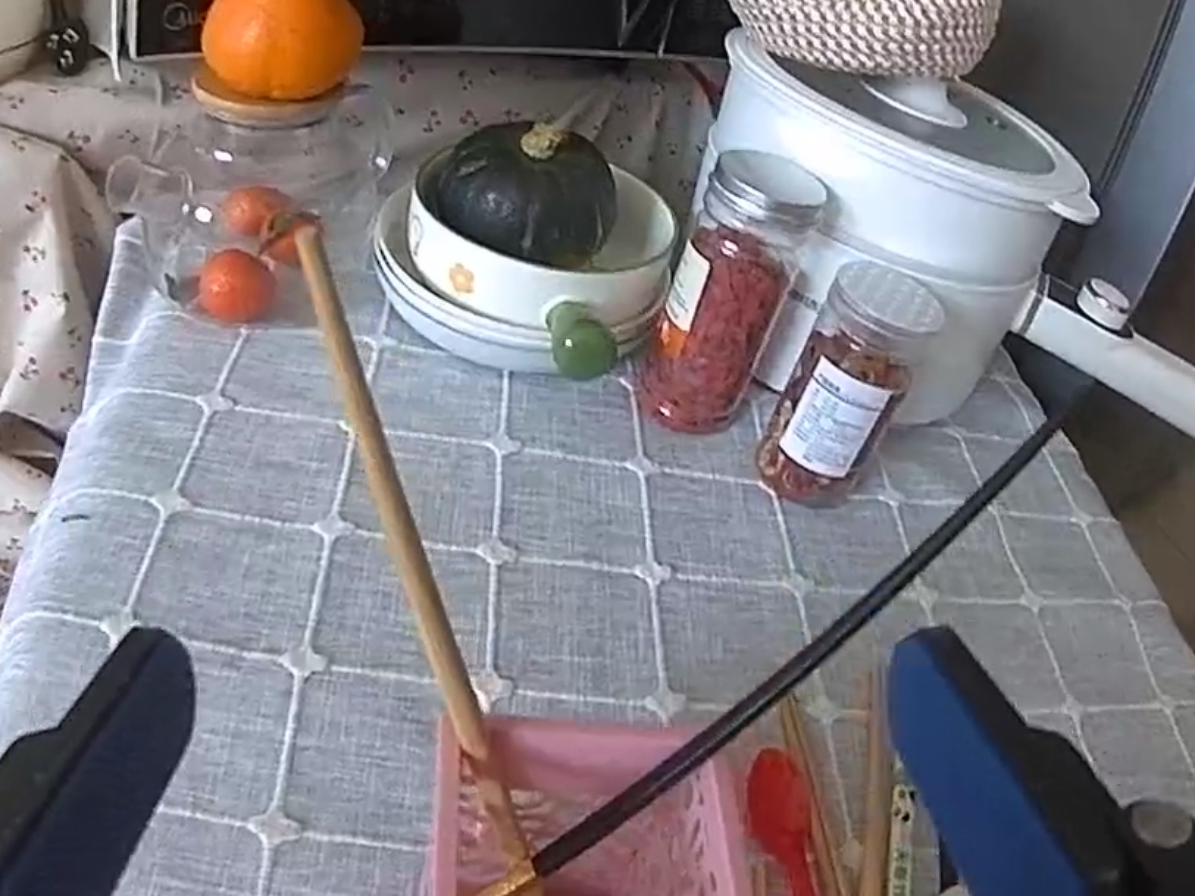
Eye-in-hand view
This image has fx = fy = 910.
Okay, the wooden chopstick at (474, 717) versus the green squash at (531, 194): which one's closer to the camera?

The wooden chopstick.

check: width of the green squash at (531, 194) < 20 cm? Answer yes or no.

Yes.

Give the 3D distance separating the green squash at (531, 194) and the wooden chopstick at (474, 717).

32.0 cm.

